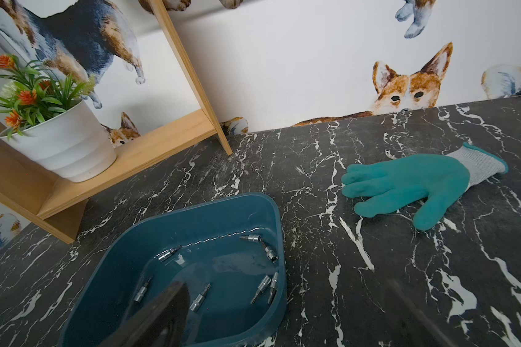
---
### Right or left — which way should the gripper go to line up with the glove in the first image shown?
right

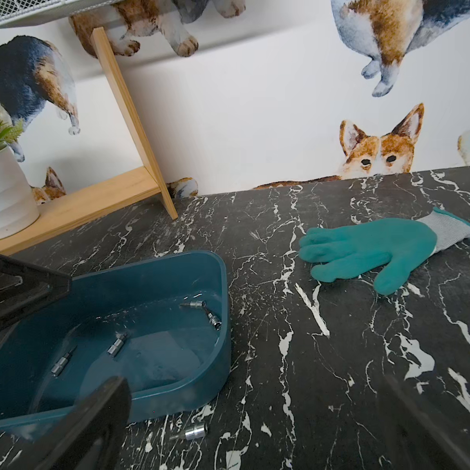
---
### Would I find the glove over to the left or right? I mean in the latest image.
right

